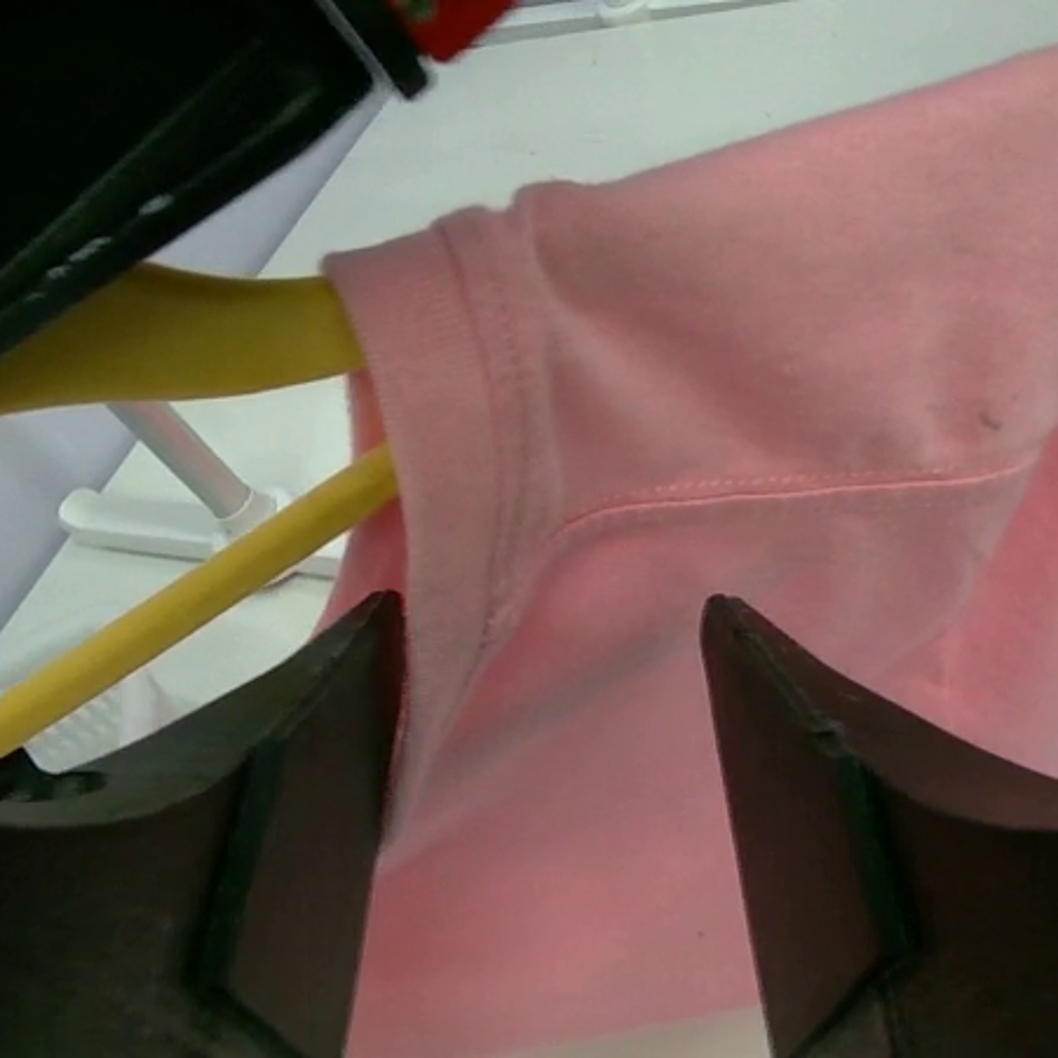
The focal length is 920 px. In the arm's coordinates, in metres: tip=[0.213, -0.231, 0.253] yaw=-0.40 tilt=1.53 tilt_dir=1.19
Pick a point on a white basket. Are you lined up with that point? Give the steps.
White basket: at (134, 707)
Going straight down, the gripper lands at: (562, 621)
Offset right in the picture ≈ -0.253 m
Offset up in the picture ≈ 0.088 m (measured parallel to the ground, though from here the point appears below the landing spot)
Picture right, in the arm's axes = (cos(yaw), sin(yaw)) = (cos(-0.40), sin(-0.40)) = (0.921, -0.389)
Picture up, in the arm's axes = (-sin(yaw), cos(yaw)) = (0.389, 0.921)
Move = offset right * picture right + offset up * picture up = -0.253 * (0.921, -0.389) + 0.088 * (0.389, 0.921) = (-0.199, 0.179) m
New position = tip + move = (0.213, -0.231) + (-0.199, 0.179) = (0.014, -0.052) m
Length of the move = sqrt((-0.199)^2 + 0.179^2) = 0.268 m
Lined up (within 0.02 m)? 0.268 >= 0.02, so no
